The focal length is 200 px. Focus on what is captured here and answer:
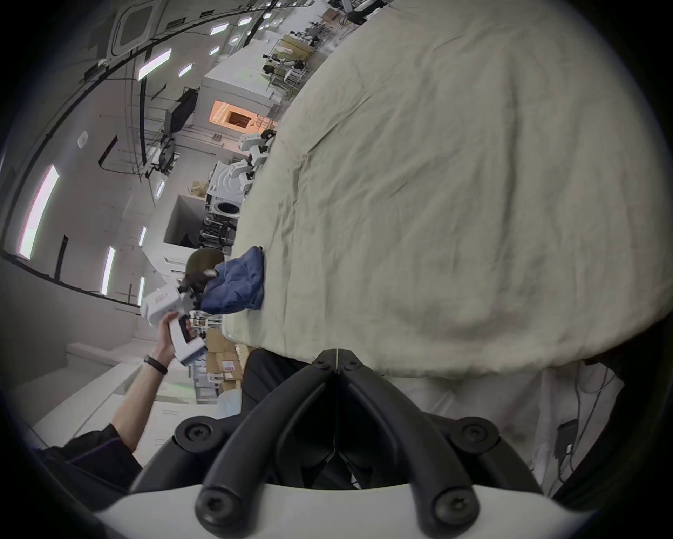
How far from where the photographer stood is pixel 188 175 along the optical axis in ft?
18.162

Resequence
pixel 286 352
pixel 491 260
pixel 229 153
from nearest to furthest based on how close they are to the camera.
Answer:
pixel 491 260 → pixel 286 352 → pixel 229 153

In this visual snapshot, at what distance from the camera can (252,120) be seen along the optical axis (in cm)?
547.9

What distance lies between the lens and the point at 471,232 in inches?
4.55

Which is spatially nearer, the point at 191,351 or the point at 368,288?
the point at 368,288

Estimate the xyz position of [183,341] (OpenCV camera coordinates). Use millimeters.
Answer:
(-349, 162, 349)

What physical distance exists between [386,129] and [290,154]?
0.376 metres

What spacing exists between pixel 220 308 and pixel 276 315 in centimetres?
19.8

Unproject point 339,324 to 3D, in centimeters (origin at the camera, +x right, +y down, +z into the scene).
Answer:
(0.3, 5.8, 20.6)

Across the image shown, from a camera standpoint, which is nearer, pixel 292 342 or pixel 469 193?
pixel 469 193

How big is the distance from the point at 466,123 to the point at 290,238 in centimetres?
31.2

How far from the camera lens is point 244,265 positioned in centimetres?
46.6

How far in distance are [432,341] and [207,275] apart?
521mm

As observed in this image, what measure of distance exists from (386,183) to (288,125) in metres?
0.729

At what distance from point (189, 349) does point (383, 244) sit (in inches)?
17.77

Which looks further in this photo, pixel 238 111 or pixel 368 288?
pixel 238 111

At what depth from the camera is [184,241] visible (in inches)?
233.92

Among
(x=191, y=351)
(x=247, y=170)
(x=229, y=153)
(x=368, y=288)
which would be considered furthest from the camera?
(x=229, y=153)

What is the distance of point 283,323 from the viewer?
0.314m

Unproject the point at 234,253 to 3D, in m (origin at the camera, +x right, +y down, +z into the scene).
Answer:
(-0.553, -0.089, 0.987)

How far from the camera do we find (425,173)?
0.487 feet

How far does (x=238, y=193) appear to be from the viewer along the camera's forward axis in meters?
2.433

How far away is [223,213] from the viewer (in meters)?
2.711
